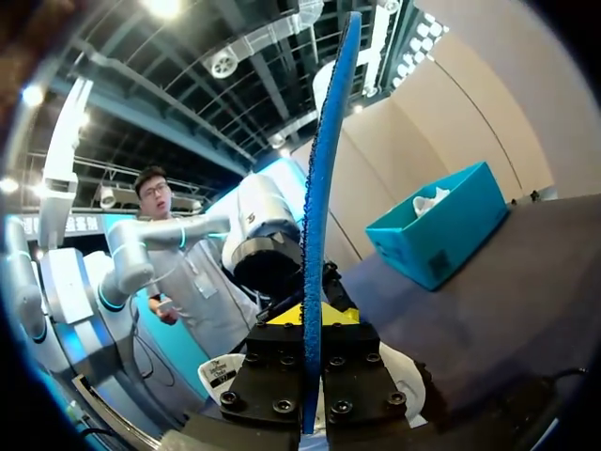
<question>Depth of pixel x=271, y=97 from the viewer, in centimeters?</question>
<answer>around 447.0 cm</answer>
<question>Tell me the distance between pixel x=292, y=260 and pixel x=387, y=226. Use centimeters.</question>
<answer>around 53.2 cm</answer>
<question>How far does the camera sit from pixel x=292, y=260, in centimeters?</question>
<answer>around 23.8 cm</answer>
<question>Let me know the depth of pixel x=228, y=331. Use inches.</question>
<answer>around 30.2 in</answer>
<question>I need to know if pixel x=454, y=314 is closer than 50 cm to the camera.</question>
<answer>yes</answer>
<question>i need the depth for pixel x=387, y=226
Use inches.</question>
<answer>around 26.8 in</answer>
